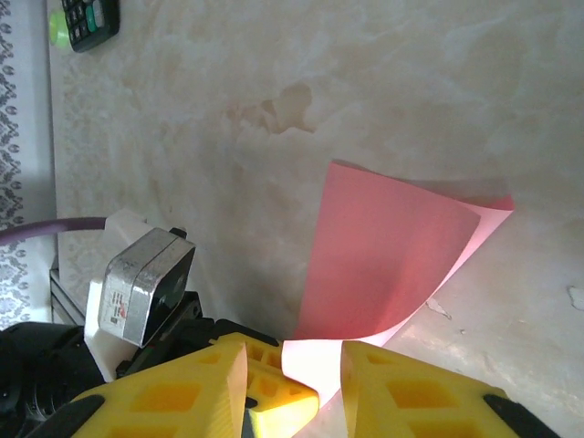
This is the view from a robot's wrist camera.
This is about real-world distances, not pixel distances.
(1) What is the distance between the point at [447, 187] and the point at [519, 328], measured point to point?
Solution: 0.059 meters.
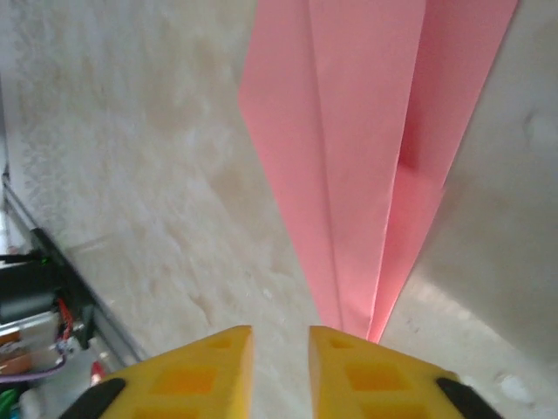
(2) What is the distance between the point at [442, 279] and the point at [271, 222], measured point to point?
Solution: 0.076 meters.
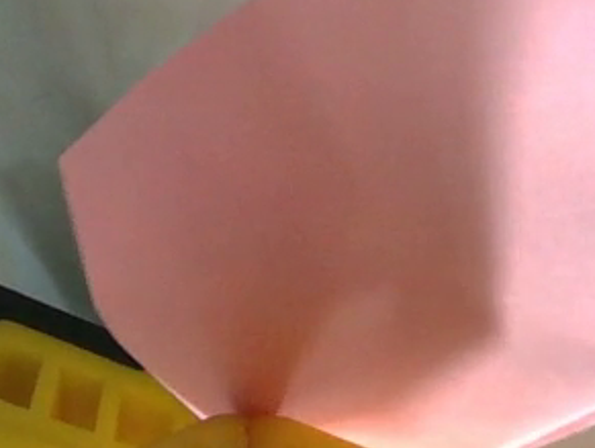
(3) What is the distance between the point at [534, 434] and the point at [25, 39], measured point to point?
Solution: 0.108 meters.
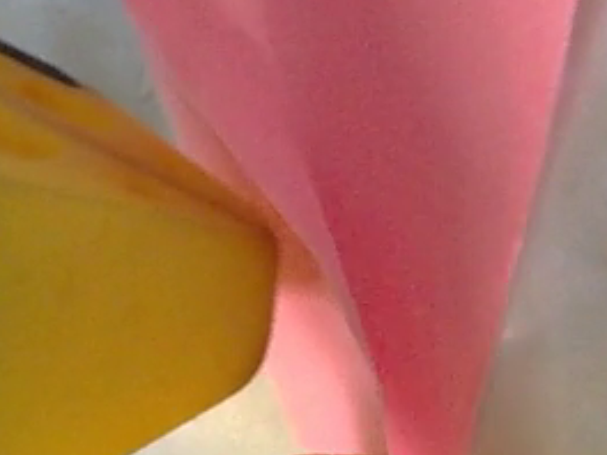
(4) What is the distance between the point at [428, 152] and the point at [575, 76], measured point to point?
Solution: 0.016 meters.
